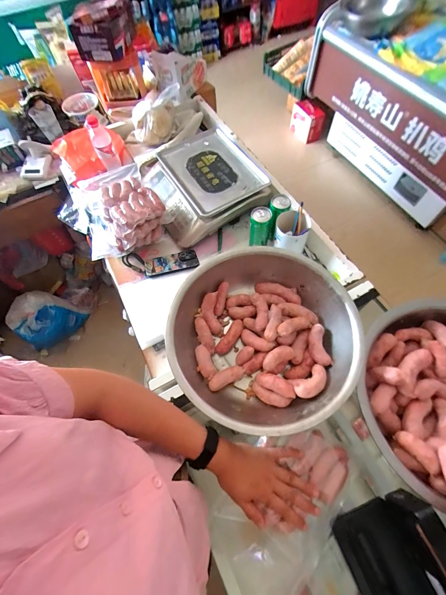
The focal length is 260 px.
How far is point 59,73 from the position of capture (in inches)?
43.12

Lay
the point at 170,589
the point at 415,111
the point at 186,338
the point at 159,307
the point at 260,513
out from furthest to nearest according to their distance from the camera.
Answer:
the point at 415,111, the point at 159,307, the point at 186,338, the point at 260,513, the point at 170,589

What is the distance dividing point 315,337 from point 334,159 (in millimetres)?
2245

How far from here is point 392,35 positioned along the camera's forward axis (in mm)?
1629

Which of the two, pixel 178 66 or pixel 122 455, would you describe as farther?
pixel 178 66

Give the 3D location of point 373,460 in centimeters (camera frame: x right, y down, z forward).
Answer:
(45.4, 49.2, 79.1)

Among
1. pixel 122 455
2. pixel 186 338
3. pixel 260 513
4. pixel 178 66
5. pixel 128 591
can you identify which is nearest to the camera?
pixel 128 591

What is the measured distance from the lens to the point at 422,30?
5.190 ft

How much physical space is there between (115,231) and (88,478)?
2.125 feet

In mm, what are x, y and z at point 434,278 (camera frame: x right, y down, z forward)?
(1403, -127, 1740)

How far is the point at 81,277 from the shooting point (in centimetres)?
155.2

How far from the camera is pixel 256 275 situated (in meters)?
0.646

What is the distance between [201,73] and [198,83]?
0.062m

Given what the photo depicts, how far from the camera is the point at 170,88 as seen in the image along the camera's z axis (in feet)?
2.948

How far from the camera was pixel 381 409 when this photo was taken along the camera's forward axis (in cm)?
46.3

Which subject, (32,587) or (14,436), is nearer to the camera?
(32,587)

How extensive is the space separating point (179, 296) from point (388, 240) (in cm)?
192.7

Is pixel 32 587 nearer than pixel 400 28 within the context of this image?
Yes

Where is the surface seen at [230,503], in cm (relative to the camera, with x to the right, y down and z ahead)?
(1.4, 37.4, 47.7)

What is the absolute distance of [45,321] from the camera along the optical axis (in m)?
1.345

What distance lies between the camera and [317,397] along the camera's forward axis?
0.500 m

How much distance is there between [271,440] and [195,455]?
0.547 ft

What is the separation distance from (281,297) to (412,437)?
13.66 inches
